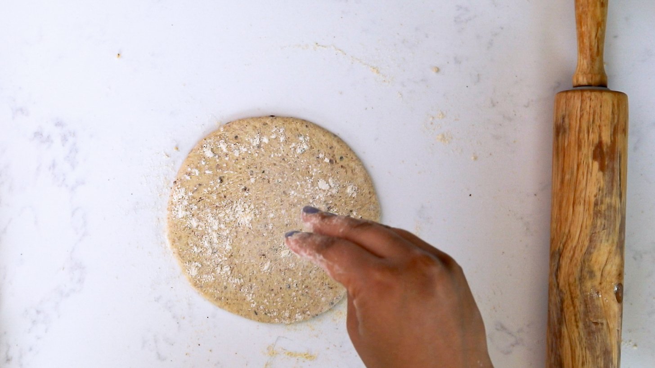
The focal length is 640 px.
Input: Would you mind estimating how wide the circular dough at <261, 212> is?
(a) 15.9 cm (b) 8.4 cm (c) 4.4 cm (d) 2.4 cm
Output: a
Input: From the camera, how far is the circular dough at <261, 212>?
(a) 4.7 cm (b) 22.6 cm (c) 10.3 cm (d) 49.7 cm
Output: d
